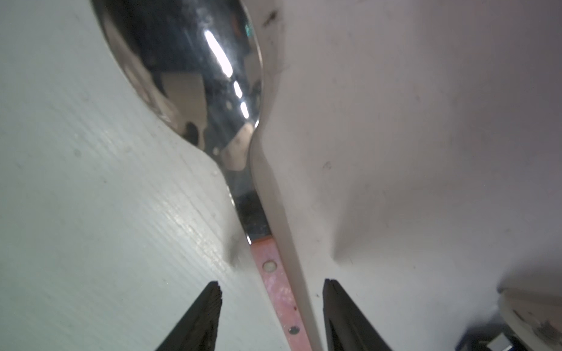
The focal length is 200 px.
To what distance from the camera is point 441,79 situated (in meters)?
0.077

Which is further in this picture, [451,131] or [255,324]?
[255,324]

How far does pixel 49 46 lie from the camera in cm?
6.4

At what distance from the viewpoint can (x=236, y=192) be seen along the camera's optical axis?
0.274 feet

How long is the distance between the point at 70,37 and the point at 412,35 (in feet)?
0.374

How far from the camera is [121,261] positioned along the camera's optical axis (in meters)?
0.098

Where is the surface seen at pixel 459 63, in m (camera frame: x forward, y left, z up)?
(0.075, -0.065, 0.038)

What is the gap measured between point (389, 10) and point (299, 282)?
11.7 centimetres

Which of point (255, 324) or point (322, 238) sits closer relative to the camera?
point (322, 238)

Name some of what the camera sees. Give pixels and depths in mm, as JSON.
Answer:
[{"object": "pink-handled spoon", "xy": [235, 160], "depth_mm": 77}]

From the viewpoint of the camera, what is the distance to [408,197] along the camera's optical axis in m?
0.095

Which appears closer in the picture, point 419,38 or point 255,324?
point 419,38

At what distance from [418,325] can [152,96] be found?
0.588ft

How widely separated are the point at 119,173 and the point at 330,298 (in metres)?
0.102

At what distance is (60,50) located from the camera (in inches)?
2.56

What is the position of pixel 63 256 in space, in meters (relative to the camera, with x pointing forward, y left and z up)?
(0.095, 0.105, -0.037)

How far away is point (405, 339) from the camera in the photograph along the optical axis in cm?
13.3

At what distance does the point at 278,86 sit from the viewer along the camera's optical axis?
0.075 meters
